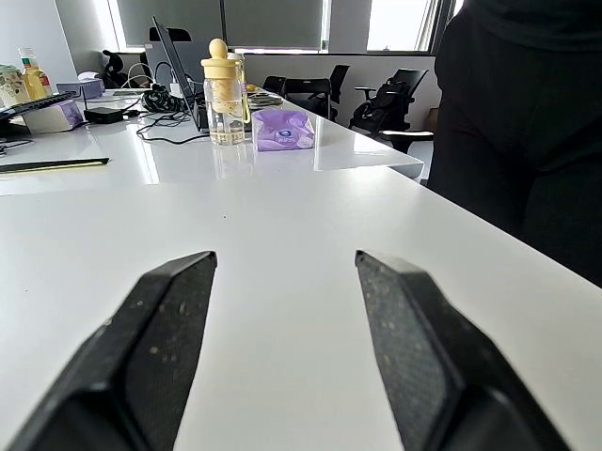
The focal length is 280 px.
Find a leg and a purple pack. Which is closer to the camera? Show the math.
Leg: pixel (562, 213), depth ≈ 36.7 cm
Purple pack: pixel (278, 129), depth ≈ 56.9 cm
Comparison: 36.7 < 56.9
Closer to the camera: leg
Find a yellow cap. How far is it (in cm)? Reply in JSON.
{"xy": [220, 68], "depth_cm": 54.2}
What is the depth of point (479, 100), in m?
0.40
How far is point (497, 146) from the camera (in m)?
0.40
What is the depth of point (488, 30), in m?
0.37
